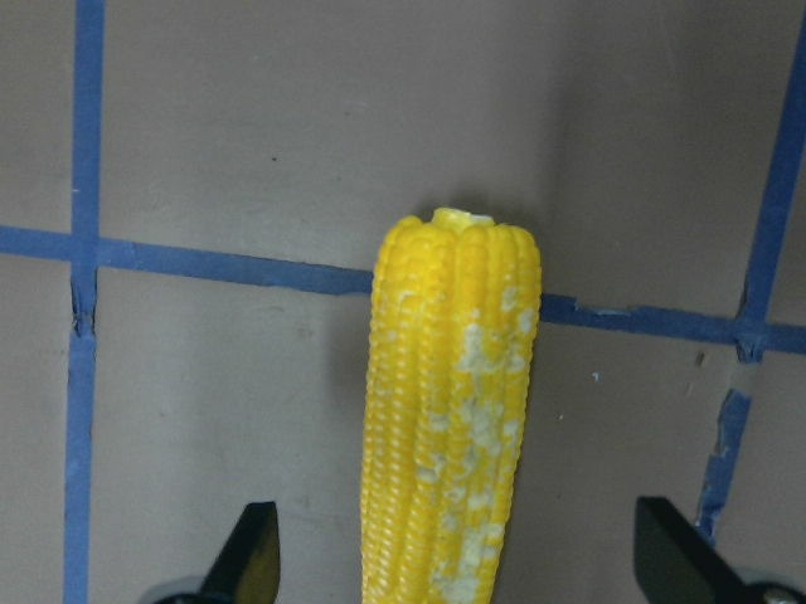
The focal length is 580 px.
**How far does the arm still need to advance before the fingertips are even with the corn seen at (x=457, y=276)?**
0.3 inches

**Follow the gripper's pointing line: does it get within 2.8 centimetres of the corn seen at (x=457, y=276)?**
No

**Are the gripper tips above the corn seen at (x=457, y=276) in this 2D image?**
No

